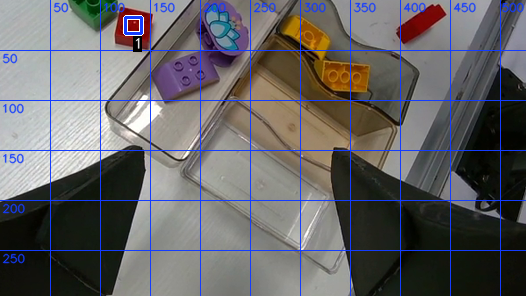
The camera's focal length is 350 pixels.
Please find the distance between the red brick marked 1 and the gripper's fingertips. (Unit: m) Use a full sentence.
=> The red brick marked 1 is located 0.237m from the end effector's fingertips.
